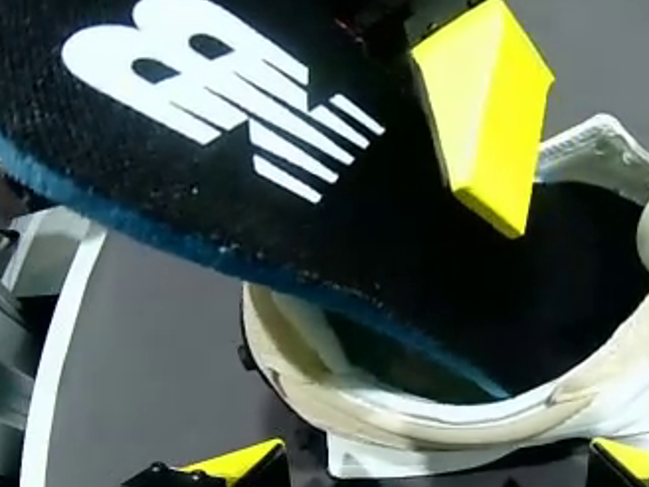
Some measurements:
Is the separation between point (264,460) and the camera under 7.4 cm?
no

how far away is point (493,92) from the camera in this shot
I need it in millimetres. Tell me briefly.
In camera coordinates, point (493,92) has a depth of 73 mm.

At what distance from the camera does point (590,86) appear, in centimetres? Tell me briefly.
Point (590,86) is at a depth of 31.2 cm.

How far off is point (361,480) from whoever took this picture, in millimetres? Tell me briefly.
Looking through the camera, point (361,480) is about 171 mm away.

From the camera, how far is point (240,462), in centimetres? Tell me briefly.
The camera sees point (240,462) at a depth of 9.4 cm.

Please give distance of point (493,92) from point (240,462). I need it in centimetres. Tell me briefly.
The straight-line distance between point (493,92) and point (240,462) is 10.2 cm.

